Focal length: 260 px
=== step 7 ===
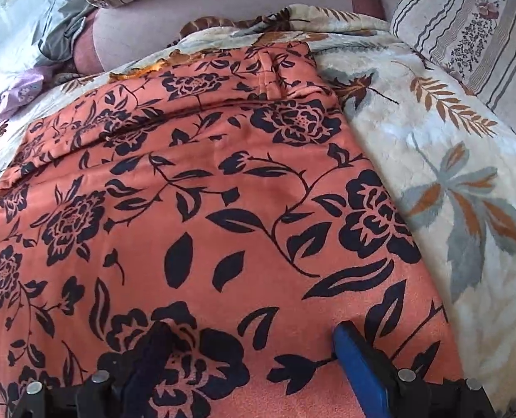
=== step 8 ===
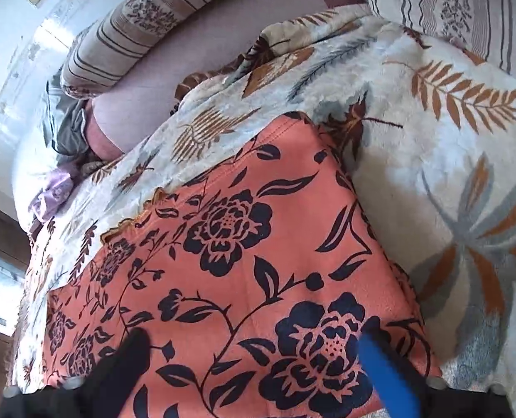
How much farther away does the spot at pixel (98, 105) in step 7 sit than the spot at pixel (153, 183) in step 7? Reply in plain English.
The spot at pixel (98, 105) in step 7 is 9.8 centimeters farther back.
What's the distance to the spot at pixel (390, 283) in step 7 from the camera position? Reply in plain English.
11.5 centimeters.
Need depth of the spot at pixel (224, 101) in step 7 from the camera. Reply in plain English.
Estimated at 24.2 centimeters.
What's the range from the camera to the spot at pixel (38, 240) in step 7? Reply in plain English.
The camera is 16.4 centimeters from the spot at pixel (38, 240) in step 7.
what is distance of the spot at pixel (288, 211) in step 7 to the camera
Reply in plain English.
15.5 centimeters, roughly.
